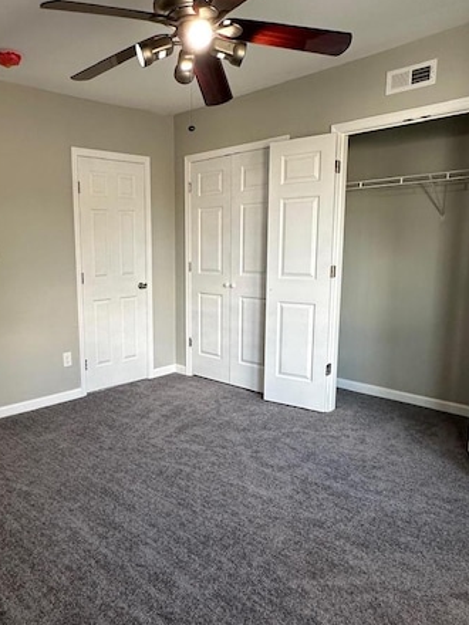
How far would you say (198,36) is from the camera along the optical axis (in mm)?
1880

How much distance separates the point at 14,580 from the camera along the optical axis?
1844mm

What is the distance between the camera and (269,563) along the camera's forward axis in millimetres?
2115

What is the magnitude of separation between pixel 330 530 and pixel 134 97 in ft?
11.6

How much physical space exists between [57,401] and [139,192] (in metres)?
2.11

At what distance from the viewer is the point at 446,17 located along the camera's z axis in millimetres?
3021

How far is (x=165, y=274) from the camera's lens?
4846 millimetres

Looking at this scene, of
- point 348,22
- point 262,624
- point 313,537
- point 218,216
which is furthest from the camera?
point 218,216

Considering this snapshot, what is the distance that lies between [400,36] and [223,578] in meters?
3.27

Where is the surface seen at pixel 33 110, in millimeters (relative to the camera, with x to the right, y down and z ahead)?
(-1628, -1620, 3600)

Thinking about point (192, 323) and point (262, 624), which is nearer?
point (262, 624)

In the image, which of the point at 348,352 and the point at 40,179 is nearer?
the point at 40,179

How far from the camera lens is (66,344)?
13.1ft

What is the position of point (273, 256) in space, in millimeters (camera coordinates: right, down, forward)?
(270, -455, 4010)

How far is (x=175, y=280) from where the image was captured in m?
4.94

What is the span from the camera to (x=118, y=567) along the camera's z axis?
6.52ft

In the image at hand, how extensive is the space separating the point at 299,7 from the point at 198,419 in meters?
2.75

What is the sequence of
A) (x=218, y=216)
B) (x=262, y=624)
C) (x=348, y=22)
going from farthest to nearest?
(x=218, y=216) → (x=348, y=22) → (x=262, y=624)

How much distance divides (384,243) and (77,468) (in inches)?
123

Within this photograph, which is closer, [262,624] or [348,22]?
[262,624]

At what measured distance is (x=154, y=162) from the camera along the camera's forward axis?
15.1ft

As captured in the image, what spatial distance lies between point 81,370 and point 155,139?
2332 mm

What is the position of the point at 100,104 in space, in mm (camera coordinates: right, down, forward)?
(-1211, -1829, 4064)
